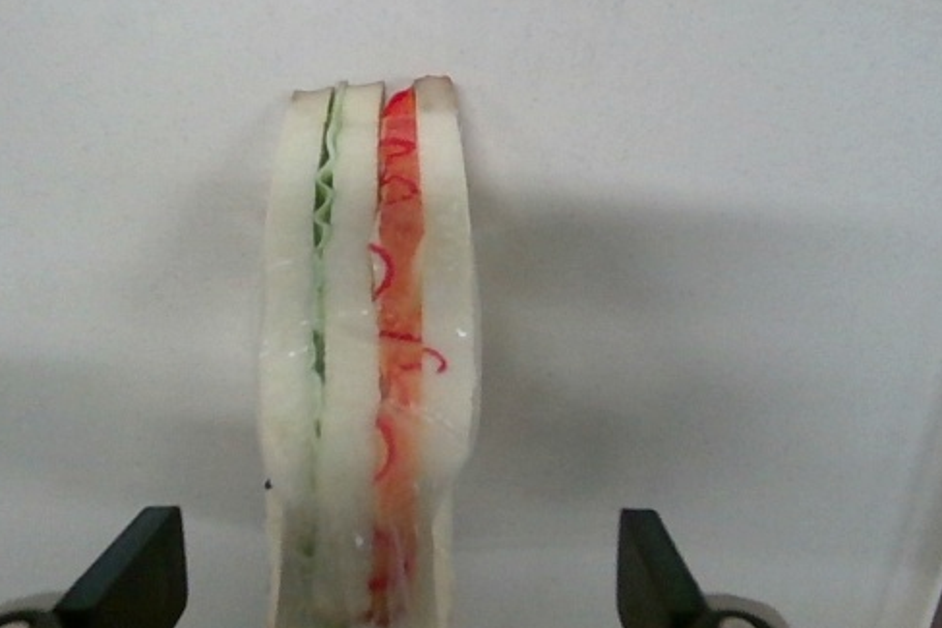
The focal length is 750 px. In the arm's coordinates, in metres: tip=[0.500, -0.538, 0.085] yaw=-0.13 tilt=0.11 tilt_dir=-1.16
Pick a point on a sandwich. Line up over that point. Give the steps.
Sandwich: at (364, 385)
Going straight down, the gripper lands at: (408, 520)
Gap right in the image ≈ -0.008 m
Gap up in the image ≈ 0.031 m
Image right, in the arm's axes = (cos(yaw), sin(yaw)) = (cos(-0.13), sin(-0.13)) = (0.992, -0.130)
Image up, in the arm's axes = (-sin(yaw), cos(yaw)) = (0.130, 0.992)
Move = gap right · image right + gap up · image up = -0.008 · (0.992, -0.130) + 0.031 · (0.130, 0.992) = (-0.004, 0.032) m
New position = tip + move = (0.500, -0.538) + (-0.004, 0.032) = (0.496, -0.506) m
Distance to move = √((-0.004)² + 0.032²) = 0.032 m
Lined up before moving (within 0.02 m)? 0.032 ≥ 0.02, so no
